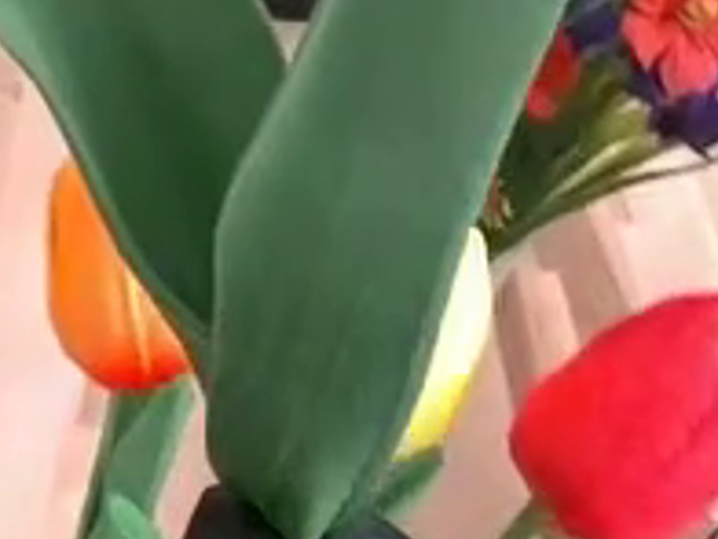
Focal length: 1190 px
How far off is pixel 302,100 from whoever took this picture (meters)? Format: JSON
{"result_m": 0.090}
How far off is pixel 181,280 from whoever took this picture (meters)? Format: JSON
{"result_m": 0.108}
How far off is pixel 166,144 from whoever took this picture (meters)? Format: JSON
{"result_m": 0.108}
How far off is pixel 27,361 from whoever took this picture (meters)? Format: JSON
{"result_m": 0.551}
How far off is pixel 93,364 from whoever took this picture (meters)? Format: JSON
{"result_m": 0.201}
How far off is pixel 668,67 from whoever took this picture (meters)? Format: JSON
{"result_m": 0.318}
